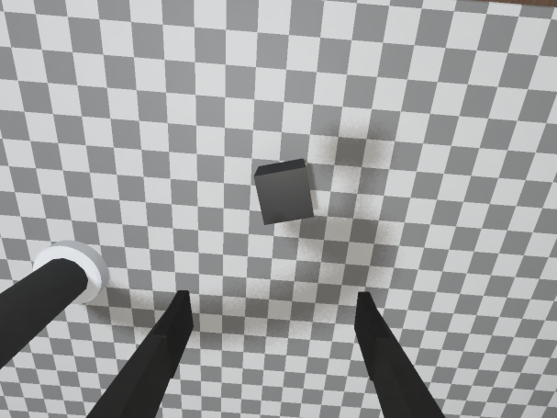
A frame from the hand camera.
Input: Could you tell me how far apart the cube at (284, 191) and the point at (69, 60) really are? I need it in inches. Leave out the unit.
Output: 10.9
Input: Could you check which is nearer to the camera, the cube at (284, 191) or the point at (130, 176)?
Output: cube at (284, 191)
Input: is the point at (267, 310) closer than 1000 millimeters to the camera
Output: Yep.
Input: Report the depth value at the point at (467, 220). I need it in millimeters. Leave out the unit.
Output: 364
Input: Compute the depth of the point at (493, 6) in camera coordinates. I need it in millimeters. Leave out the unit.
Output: 288
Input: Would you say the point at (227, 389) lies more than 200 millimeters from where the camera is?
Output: Yep.
